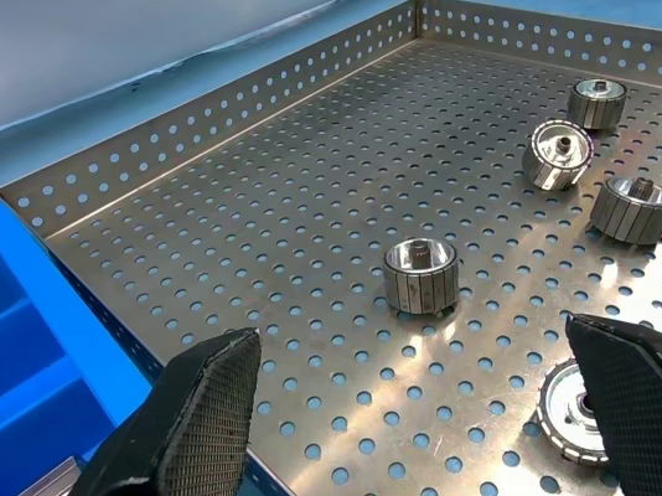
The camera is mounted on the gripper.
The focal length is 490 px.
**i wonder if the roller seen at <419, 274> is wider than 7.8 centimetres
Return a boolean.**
False

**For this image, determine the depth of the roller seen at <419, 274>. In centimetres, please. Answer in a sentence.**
From the lens, the roller seen at <419, 274> is about 22.5 centimetres away.

